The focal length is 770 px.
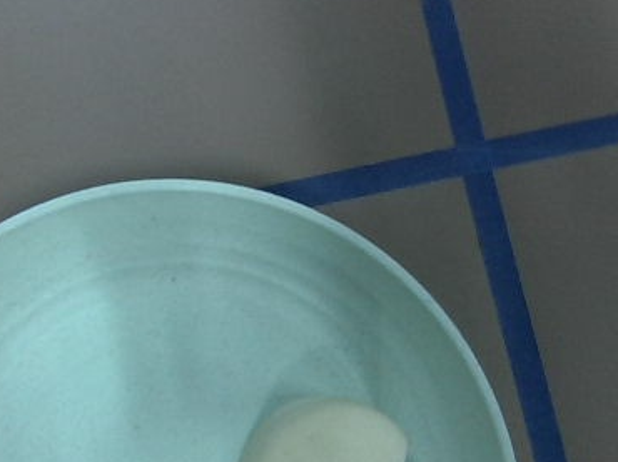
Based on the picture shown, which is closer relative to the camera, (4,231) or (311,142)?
(4,231)

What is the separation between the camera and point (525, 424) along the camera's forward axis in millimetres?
221

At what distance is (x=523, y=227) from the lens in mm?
225

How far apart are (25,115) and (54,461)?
9.8cm

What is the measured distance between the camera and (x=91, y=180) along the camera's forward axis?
215mm

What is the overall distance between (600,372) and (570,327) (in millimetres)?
15

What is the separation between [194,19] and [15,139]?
6.1 centimetres

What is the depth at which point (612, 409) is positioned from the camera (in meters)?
0.221

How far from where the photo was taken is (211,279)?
0.215 meters

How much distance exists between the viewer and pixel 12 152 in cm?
21.2

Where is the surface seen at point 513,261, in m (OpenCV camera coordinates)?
(0.058, 0.009, 0.225)

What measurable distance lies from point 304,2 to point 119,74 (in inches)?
2.23

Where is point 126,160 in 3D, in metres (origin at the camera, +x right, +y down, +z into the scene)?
(-0.052, -0.020, 0.216)

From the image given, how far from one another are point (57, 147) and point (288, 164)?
0.214ft

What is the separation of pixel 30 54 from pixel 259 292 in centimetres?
9.3

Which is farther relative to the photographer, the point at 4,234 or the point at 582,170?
the point at 582,170

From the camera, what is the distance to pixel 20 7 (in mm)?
216

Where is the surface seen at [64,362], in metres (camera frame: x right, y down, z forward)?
(-0.069, 0.037, 0.212)

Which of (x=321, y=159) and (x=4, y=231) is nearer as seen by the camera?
(x=4, y=231)

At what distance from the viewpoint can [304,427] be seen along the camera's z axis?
0.680 ft

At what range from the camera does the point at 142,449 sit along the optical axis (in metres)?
0.212
